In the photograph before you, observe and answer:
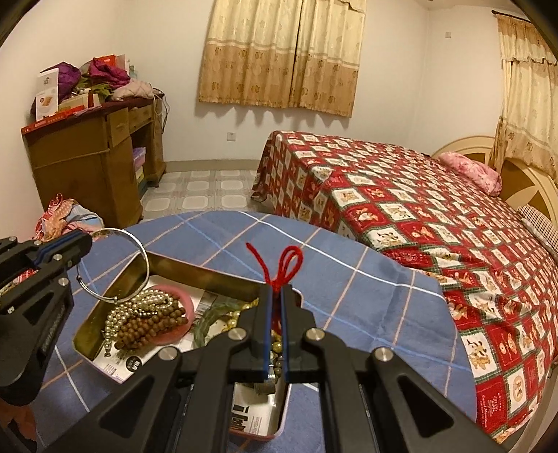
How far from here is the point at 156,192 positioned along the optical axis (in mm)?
1642

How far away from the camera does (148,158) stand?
5.023 ft

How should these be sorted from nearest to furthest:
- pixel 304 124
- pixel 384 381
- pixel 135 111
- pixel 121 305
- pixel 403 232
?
pixel 384 381
pixel 121 305
pixel 403 232
pixel 135 111
pixel 304 124

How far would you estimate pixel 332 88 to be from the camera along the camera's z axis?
1.837m

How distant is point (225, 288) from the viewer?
0.241 m

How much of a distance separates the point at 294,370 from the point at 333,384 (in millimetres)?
16

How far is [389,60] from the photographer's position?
1.735 metres

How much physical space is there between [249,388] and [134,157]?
1.499 metres

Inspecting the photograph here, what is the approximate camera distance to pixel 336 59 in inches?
65.25

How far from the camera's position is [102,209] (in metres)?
0.886

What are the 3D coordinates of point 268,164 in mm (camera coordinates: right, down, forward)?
(-64, -384, 1340)

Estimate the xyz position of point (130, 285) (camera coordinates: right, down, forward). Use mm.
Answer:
(-178, 69, 216)

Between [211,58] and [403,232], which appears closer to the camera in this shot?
[403,232]

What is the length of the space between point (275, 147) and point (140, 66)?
158.0 centimetres

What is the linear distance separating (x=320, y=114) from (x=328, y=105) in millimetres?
137

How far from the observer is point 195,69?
1.513m

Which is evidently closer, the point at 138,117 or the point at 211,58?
the point at 138,117

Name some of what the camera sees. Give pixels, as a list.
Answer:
- red yarn cord (281, 267)
